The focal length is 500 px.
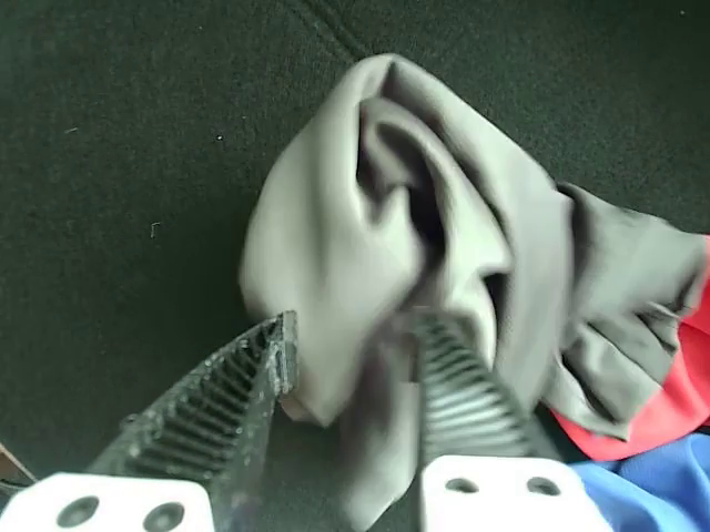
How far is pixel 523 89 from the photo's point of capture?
25.0cm

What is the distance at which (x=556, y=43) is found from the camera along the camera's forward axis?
24.5 cm

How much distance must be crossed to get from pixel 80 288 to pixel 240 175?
0.421ft

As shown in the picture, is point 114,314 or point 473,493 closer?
point 473,493

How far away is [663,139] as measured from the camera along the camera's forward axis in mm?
234

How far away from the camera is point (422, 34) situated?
26.2 centimetres

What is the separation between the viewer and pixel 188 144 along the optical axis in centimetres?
29.8

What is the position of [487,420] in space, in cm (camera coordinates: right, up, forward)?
(2.6, -2.9, 9.2)

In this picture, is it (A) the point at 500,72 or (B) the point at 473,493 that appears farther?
(A) the point at 500,72

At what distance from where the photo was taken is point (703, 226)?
0.230 m

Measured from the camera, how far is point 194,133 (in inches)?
11.67

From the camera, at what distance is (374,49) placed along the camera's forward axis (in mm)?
268

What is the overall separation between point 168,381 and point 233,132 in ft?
0.498

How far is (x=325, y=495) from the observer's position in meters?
0.284

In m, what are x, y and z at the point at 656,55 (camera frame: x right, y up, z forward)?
(0.146, 0.094, 0.234)

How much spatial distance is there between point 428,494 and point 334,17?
0.259 m

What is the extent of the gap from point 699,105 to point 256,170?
21.9cm

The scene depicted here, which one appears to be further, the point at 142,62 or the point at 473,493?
the point at 142,62

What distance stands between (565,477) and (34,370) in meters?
0.342

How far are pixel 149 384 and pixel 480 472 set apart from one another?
26.9 centimetres

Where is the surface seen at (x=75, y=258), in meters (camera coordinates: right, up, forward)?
(-0.167, 0.000, 0.319)
